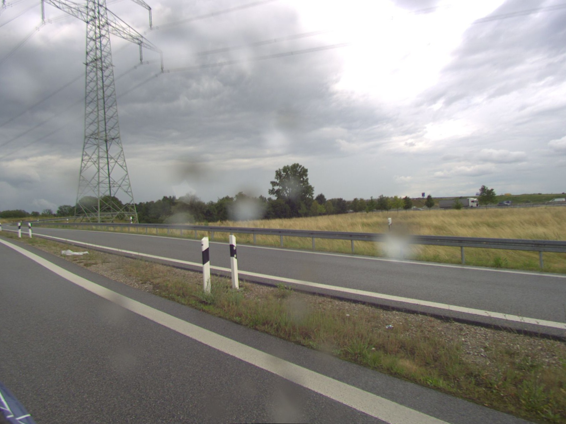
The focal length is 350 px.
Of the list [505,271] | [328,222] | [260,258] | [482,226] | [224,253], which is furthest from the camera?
[328,222]

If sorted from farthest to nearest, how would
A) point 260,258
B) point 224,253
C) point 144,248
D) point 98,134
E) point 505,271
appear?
point 98,134, point 144,248, point 224,253, point 260,258, point 505,271

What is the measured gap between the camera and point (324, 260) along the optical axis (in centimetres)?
1131

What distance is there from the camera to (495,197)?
80513mm

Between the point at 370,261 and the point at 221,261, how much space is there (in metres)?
4.63

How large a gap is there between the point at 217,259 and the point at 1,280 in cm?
551

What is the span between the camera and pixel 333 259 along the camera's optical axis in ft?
38.1

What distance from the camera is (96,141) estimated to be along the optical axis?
7792 centimetres

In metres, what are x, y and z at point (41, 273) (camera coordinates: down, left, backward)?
(1.57, 6.36, -9.16)

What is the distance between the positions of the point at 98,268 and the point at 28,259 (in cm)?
402

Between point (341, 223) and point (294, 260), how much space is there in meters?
31.3

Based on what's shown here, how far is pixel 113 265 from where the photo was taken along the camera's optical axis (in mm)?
10513

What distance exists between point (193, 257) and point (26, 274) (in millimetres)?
4741

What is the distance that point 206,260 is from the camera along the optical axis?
11.0 m

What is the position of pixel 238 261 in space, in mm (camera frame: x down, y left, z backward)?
(1492, 1364, -10848)

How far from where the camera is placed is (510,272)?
362 inches

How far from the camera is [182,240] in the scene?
2090 centimetres

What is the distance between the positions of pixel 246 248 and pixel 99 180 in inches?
2860

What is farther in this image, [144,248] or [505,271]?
[144,248]

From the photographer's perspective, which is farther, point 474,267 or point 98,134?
point 98,134

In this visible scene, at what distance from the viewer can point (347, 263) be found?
10559mm

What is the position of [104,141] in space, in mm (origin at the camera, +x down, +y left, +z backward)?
(-15408, 40382, -78616)

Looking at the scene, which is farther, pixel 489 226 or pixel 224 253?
pixel 489 226
